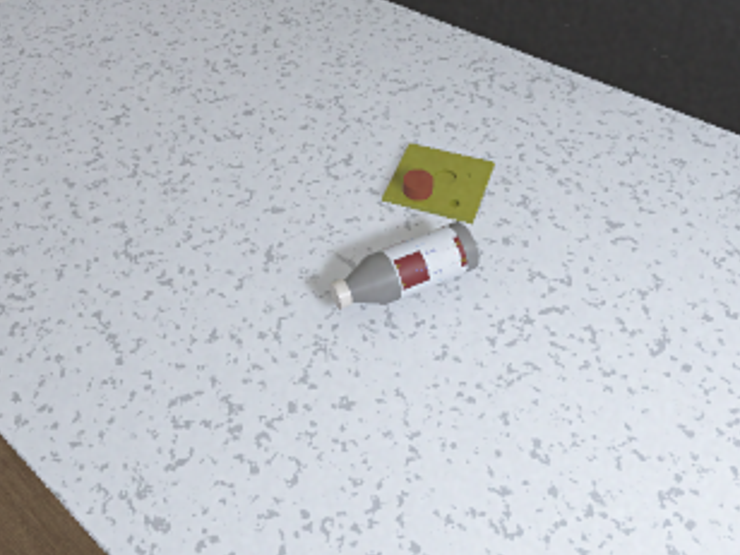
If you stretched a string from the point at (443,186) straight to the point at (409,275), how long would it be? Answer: 7 inches
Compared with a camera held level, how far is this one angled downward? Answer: 52 deg
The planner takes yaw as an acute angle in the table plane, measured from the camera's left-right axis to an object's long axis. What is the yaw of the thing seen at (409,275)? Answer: 27 deg
